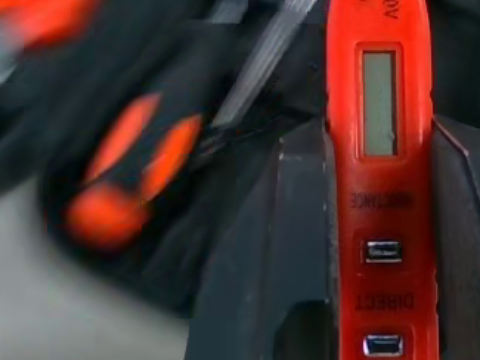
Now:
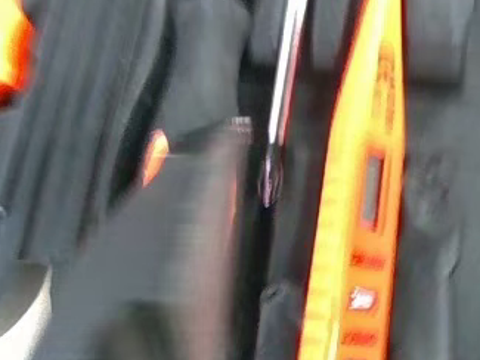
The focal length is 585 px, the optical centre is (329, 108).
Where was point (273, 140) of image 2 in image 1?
[216, 124]
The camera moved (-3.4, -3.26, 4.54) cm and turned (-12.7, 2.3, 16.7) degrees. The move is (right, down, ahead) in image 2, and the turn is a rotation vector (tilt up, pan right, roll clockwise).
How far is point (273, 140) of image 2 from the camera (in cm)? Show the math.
Same point in image 1: (216, 124)
Lens distortion: small
Corrected for the turn = (216, 124) rotated by (12.7, -2.3, -16.7) degrees = (181, 31)
Shift in y = 31 - 140 = -109 px
Pixels from centre = 31 - 108 = -77 px
Depth = (focal length · move down - pixels from centre · move ahead) / shift = (585 · (-3.26) - (-77) · 4.54) / (-109) = (-1907.1 - (-349.58)) / (-109) = -1557.52 / (-109) = 14.3 cm
